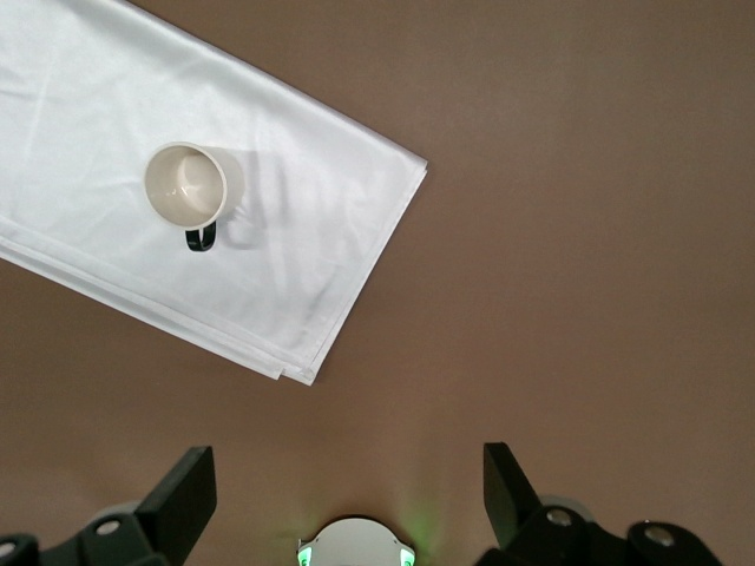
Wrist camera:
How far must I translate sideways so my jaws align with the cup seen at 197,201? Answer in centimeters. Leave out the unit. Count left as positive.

17.9

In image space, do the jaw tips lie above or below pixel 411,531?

above

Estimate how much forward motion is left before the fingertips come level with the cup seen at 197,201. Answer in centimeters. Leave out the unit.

33.4

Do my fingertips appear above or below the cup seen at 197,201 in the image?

below

